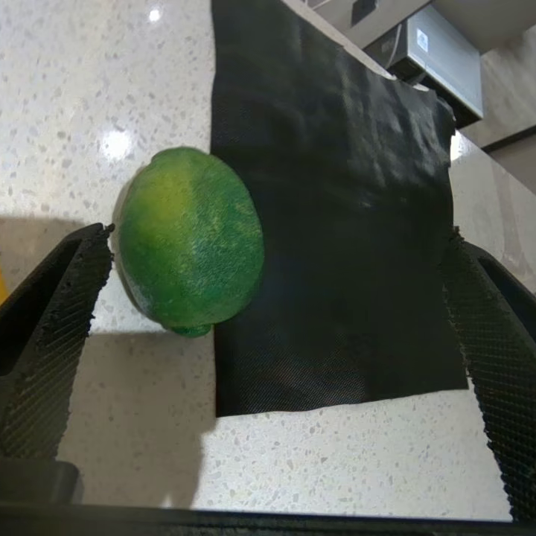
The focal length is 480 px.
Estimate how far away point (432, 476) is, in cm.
34.7
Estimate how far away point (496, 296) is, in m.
0.102
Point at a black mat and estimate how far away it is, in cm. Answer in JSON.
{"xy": [331, 223], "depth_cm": 34.0}
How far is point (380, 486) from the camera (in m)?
0.314
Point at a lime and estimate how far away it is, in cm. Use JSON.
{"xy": [190, 239], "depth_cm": 20.3}
